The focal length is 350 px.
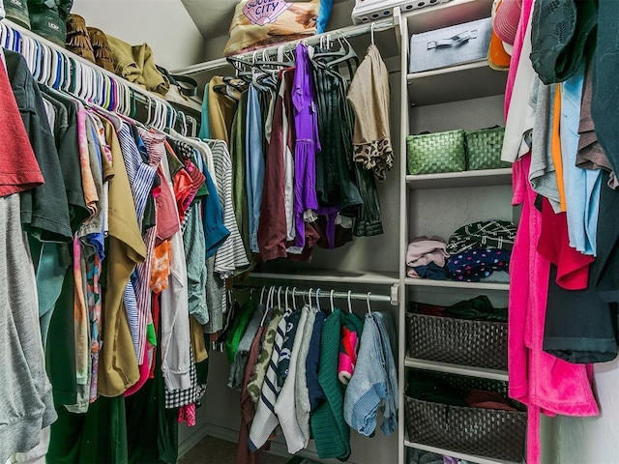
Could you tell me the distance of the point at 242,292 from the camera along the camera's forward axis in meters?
2.00

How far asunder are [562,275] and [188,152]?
1126 mm

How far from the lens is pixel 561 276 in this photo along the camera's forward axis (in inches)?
26.8

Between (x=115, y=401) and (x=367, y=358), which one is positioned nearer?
(x=115, y=401)

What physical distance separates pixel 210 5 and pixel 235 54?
566 millimetres

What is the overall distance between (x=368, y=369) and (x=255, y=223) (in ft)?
2.36

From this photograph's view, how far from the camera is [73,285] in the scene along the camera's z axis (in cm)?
85

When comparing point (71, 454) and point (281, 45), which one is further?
point (281, 45)

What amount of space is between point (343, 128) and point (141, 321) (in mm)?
993

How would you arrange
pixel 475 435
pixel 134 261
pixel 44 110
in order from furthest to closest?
pixel 475 435
pixel 134 261
pixel 44 110

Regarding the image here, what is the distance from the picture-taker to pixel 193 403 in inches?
46.9

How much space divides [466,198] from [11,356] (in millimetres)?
1682

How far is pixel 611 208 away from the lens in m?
0.56

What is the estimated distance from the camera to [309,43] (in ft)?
5.07

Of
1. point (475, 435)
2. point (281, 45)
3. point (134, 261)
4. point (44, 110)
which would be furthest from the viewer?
point (281, 45)

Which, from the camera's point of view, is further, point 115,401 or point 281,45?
point 281,45

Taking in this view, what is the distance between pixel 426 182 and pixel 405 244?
283 millimetres

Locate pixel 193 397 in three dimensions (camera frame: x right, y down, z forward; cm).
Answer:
(-39, 56, 118)

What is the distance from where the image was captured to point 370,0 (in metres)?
1.41

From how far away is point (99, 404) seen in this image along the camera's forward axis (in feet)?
3.47

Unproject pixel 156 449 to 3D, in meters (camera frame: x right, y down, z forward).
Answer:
(-0.53, 0.76, 1.21)

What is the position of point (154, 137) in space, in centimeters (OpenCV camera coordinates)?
(-48, -29, 106)

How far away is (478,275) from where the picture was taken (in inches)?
52.7
